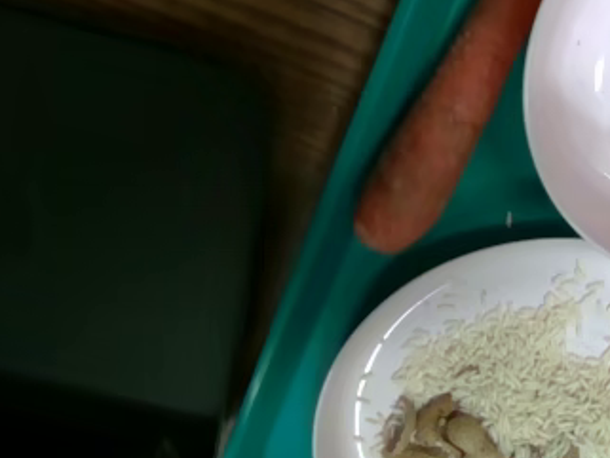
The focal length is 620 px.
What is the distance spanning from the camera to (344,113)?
22.8 cm

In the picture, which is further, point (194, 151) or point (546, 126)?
point (194, 151)

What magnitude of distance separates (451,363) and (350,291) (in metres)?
0.049

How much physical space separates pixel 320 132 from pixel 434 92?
0.168ft

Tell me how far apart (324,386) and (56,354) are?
0.120m

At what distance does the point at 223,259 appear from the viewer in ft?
0.829

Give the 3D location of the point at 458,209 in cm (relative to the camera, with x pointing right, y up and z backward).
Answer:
(5.7, 0.7, -22.5)

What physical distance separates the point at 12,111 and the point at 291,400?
153 mm

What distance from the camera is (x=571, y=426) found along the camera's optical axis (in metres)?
0.228

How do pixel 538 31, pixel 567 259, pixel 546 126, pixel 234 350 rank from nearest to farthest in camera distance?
pixel 538 31 < pixel 546 126 < pixel 567 259 < pixel 234 350

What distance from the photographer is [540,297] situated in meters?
0.224

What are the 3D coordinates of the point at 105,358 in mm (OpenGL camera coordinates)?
(-82, -55, -278)

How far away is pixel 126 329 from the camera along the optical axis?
0.271 m

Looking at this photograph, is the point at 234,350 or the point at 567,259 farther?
the point at 234,350

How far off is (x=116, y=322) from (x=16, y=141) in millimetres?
78

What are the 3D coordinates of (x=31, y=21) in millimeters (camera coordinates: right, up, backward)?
(-93, 72, -239)

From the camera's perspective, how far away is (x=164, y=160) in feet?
0.803

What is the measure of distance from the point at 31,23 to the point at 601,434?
0.261 m

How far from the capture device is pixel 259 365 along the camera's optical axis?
0.812 ft

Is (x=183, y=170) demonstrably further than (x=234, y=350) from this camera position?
No

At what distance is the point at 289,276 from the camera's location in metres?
0.253

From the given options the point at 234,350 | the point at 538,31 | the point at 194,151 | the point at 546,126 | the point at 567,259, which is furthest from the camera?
the point at 234,350

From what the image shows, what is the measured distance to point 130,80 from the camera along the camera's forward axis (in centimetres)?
23.8
